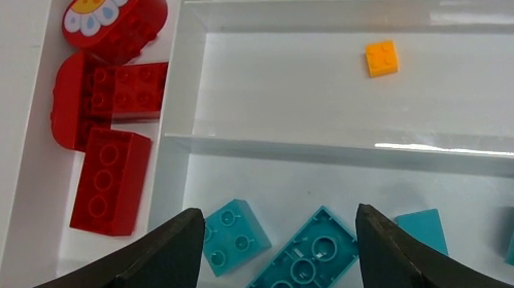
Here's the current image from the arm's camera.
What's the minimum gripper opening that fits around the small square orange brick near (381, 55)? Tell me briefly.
Side to side, the width of the small square orange brick near (381, 55) is about 0.7in.

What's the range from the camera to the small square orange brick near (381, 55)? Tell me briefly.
The small square orange brick near (381, 55) lies at roughly 9.0in from the camera.

